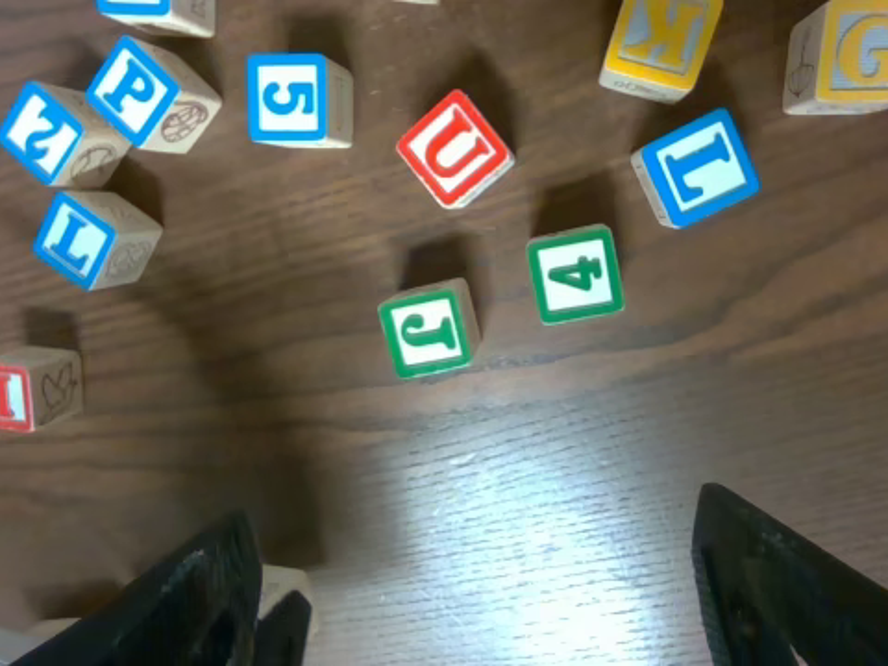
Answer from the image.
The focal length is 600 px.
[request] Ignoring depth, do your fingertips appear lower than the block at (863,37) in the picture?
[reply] Yes.
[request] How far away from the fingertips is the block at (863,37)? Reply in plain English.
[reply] About 19.6 centimetres straight-line.
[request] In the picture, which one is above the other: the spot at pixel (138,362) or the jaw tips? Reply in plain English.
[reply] The spot at pixel (138,362) appears above the jaw tips in the picture.
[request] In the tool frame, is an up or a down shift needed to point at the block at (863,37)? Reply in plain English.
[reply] Move the gripper up.
